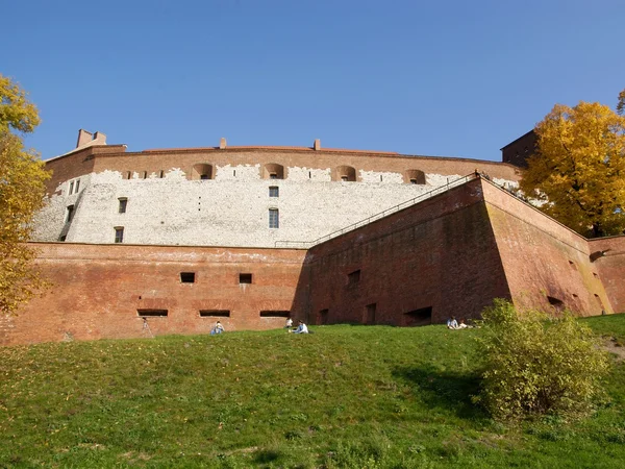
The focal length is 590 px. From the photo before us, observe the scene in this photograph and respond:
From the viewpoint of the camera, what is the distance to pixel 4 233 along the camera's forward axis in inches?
623

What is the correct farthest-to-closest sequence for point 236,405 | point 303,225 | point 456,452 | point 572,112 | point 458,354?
point 303,225 → point 572,112 → point 458,354 → point 236,405 → point 456,452

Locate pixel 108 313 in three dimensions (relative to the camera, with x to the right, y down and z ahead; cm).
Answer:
(-866, 335, 2505)

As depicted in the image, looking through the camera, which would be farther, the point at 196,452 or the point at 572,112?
the point at 572,112

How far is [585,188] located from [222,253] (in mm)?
17209

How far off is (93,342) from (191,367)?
17.8 feet

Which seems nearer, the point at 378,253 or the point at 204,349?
the point at 204,349

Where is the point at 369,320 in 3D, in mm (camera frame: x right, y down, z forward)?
(2337, 3538, 24234)

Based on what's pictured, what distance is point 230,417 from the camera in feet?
40.0

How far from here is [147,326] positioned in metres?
25.2

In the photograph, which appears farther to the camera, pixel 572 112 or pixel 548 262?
pixel 572 112

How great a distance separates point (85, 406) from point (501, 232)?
1462 centimetres

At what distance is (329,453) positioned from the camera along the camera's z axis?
1014cm

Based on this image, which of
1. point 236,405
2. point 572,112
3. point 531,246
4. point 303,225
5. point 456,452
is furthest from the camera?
point 303,225

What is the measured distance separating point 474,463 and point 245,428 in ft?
14.6

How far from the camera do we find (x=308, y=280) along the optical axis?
28.0 m

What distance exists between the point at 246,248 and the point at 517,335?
56.4 ft

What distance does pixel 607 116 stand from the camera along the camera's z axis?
92.9 ft

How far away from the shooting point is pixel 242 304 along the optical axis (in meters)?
26.6

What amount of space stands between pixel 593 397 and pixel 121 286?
19819 millimetres

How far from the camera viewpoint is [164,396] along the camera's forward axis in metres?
13.4

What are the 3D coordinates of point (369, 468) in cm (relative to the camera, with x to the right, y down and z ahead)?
(90, 371, 933)

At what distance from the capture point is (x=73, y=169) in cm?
4034
